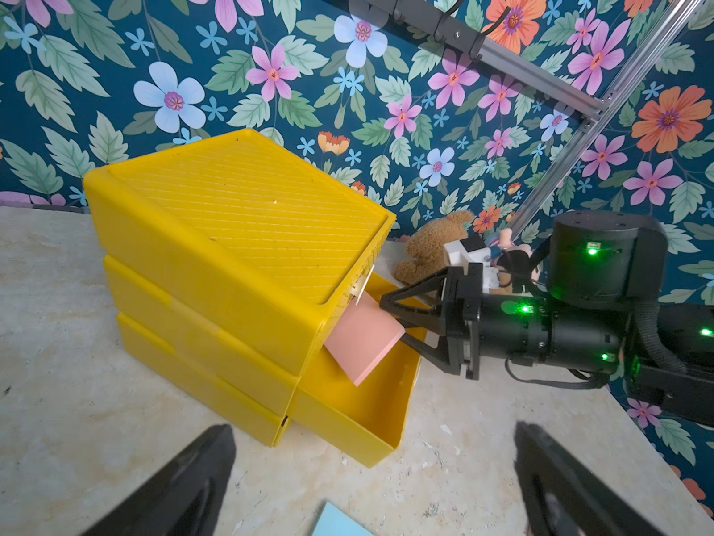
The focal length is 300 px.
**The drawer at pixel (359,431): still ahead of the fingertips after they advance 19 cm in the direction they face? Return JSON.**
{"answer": false}

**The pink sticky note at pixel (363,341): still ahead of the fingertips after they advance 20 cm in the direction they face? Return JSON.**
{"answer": false}

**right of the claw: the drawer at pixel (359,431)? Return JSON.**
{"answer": false}

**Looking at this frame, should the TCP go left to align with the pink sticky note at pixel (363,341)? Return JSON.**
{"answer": true}

